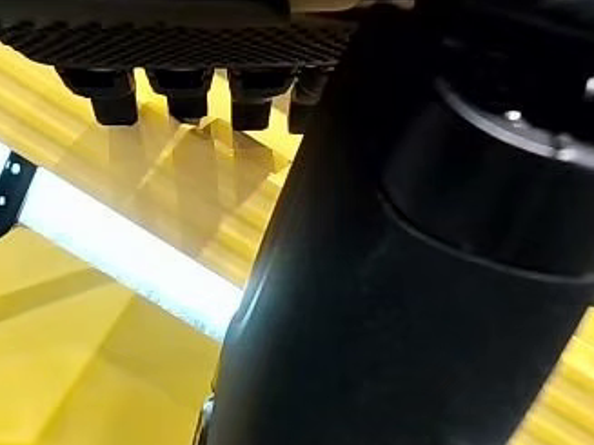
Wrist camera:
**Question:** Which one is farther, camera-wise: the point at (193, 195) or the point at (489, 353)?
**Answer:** the point at (193, 195)

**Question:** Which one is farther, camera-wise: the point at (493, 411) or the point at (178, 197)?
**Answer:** the point at (178, 197)

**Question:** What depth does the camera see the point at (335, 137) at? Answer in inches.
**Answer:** approx. 2.8 inches

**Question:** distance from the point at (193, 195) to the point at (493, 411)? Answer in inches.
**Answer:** approx. 6.2 inches

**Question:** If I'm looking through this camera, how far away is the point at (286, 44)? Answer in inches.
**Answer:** approx. 3.0 inches

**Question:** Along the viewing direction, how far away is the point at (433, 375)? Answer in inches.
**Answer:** approx. 2.8 inches

